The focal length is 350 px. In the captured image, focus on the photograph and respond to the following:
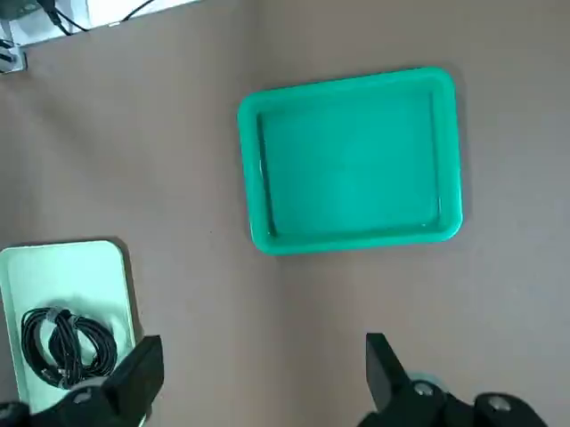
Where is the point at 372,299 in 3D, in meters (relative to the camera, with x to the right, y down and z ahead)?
(0.147, 0.143, 0.585)

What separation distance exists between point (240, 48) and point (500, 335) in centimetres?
64.1

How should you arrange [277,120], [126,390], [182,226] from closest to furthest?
[126,390]
[277,120]
[182,226]

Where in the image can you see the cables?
(67, 344)

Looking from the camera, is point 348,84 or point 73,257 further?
point 73,257

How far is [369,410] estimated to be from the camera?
0.606 m

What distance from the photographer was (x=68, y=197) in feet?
2.121

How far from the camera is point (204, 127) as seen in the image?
596 millimetres

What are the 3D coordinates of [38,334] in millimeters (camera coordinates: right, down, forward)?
(-487, 235, 673)

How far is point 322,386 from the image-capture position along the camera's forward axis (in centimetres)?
61.3

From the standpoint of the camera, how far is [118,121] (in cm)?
61.7

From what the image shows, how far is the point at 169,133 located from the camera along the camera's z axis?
60.6cm

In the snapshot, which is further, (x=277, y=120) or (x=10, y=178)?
(x=10, y=178)

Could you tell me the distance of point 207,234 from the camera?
2.017ft

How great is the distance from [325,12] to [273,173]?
0.269m

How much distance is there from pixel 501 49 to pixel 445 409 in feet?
1.960

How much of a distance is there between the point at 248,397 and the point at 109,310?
309 millimetres

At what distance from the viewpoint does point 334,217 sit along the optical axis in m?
0.581

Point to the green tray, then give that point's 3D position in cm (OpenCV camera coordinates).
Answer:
[353, 159], at (11.0, -9.1, 56.7)
